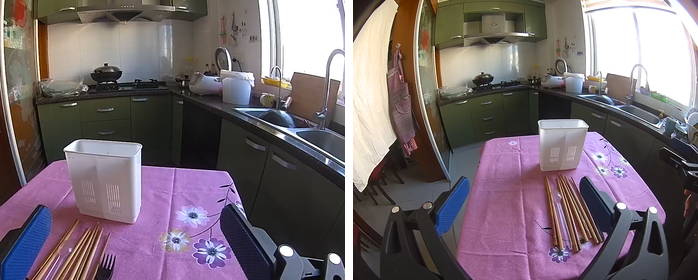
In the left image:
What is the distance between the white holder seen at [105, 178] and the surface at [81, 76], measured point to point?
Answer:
6.9 ft
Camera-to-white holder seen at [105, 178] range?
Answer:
1.2 ft
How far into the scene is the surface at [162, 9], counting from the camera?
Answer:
5.6 ft
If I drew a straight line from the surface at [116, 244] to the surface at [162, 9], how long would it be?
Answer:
6.5 ft
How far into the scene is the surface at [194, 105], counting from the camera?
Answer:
4.8 ft
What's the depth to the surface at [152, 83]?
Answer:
6.8 ft
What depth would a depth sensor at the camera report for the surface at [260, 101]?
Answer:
4.3 ft
